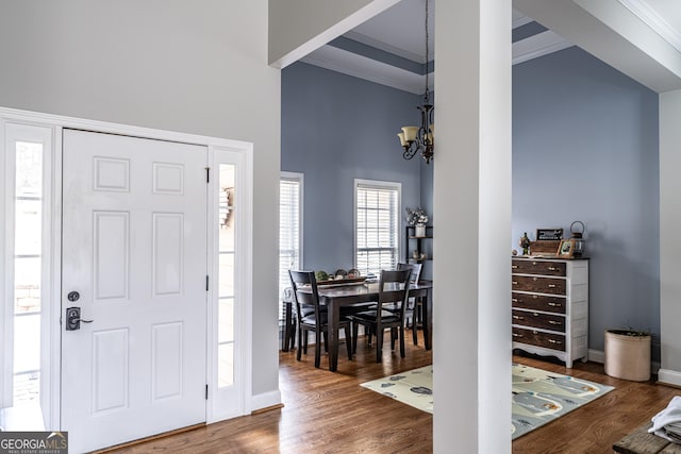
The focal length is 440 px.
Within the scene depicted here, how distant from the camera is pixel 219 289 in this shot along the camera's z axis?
3371mm

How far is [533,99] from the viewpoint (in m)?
5.62

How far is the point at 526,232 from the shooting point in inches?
223

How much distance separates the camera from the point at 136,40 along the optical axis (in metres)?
2.99

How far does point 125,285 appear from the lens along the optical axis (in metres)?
2.96

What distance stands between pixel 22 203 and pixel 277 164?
5.75ft

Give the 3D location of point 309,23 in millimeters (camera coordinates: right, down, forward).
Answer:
(-226, -1464, 3180)

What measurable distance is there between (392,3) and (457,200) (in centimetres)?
137

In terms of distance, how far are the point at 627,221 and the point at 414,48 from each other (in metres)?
3.42

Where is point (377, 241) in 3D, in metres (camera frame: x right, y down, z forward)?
(0.55, 0.22, 6.58)

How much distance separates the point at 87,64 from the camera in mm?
2807

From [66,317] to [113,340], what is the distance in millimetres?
320

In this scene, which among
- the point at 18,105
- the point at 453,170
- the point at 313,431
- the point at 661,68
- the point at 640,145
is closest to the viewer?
the point at 453,170

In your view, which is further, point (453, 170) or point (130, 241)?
point (130, 241)

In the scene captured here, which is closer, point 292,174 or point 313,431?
point 313,431

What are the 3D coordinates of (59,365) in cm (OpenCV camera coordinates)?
(-173, 85, 272)

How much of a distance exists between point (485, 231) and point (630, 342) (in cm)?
351

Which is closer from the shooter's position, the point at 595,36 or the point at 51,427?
the point at 51,427

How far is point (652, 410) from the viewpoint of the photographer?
11.8 ft

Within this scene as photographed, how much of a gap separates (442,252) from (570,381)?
3.20 metres

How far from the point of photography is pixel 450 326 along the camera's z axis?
1.96 m

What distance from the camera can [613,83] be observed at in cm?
488

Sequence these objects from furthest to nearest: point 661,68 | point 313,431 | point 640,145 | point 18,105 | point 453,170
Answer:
1. point 640,145
2. point 661,68
3. point 313,431
4. point 18,105
5. point 453,170
